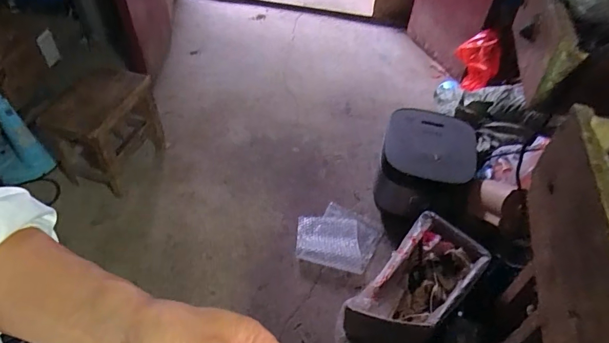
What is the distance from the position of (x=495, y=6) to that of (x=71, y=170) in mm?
1547

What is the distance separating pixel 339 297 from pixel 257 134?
64.7 centimetres

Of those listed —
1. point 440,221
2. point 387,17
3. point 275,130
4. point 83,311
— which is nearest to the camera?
point 83,311

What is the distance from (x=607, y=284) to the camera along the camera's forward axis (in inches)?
12.51

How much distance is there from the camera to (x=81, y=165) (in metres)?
1.210

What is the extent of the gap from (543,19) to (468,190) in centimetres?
51.4

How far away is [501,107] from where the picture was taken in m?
1.274

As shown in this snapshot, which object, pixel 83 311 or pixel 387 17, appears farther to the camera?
pixel 387 17

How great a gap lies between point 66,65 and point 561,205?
139.9 centimetres

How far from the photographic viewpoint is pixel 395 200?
117.5 cm

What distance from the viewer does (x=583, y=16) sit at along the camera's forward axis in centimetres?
59.4

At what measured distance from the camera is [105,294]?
29.0 cm

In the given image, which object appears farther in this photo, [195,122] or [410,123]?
[195,122]

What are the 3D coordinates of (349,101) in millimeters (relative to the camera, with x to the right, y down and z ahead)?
(176, -275, 1622)

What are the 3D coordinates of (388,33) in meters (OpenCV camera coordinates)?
(0.421, -0.689, 2.059)

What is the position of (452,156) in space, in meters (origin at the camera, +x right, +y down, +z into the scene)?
(0.392, -0.039, 1.091)

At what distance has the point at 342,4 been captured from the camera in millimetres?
2286

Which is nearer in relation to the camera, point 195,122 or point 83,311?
point 83,311

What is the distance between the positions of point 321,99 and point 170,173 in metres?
0.651

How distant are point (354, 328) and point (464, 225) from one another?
0.400m

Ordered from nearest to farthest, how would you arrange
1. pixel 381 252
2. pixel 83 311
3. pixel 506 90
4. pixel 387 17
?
pixel 83 311, pixel 381 252, pixel 506 90, pixel 387 17

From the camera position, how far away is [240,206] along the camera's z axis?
1.219 meters

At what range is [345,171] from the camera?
138.7 centimetres
